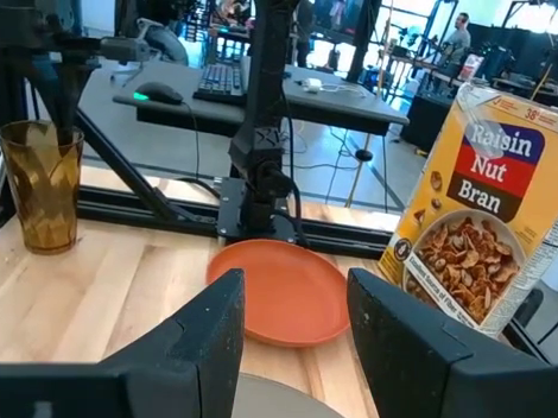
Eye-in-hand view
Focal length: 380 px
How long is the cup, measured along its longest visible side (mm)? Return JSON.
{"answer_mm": 169}
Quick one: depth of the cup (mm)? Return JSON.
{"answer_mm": 446}
